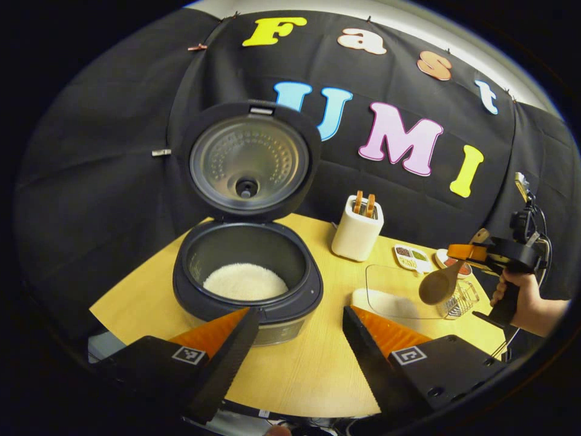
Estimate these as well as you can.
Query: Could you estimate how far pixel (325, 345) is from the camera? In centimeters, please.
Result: The range from the camera to pixel (325, 345) is 29 centimeters.
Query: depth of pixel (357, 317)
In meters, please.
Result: The camera is separated from pixel (357, 317) by 0.11 meters.
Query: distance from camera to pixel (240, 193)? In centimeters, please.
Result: The camera sees pixel (240, 193) at a depth of 35 centimeters.
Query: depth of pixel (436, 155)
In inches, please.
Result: The z-distance from the camera to pixel (436, 155) is 25 inches.
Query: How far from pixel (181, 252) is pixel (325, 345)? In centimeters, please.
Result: Measured in 3D, the distance from pixel (325, 345) to pixel (181, 252) is 32 centimeters.
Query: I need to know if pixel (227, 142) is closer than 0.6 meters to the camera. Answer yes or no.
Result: yes
